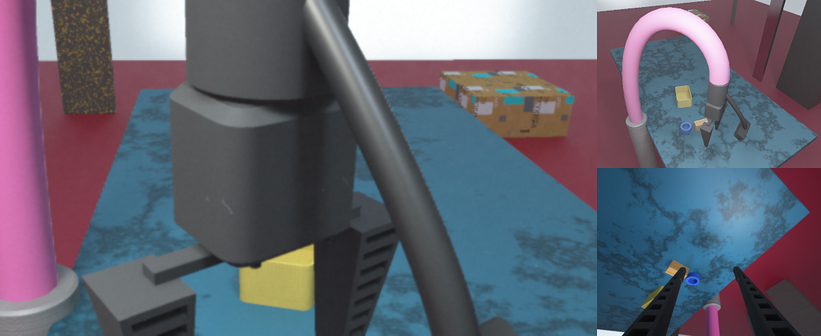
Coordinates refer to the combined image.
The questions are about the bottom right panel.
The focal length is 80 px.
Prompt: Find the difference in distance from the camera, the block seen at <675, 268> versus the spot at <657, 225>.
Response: 41 mm.

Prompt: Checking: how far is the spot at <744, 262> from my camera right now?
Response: 256 mm.

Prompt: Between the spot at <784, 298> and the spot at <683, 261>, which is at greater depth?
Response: The spot at <784, 298>.

